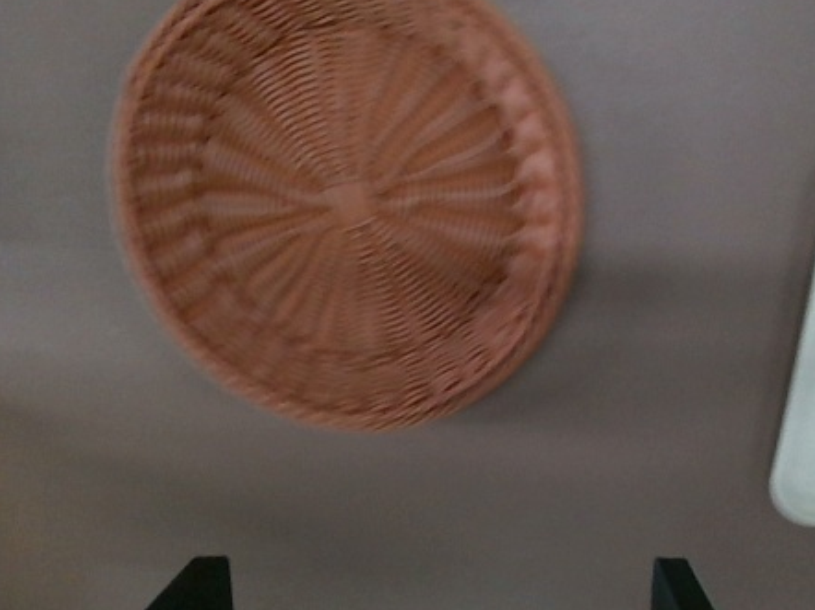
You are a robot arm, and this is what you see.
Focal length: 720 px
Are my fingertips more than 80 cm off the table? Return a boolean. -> False
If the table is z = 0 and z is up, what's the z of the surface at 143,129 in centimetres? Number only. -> 4.9
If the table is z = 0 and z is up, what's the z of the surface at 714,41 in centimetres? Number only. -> 0.0
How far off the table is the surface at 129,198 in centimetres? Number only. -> 5.4
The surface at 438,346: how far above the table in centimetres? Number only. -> 1.7
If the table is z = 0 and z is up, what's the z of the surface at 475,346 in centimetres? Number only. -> 3.3
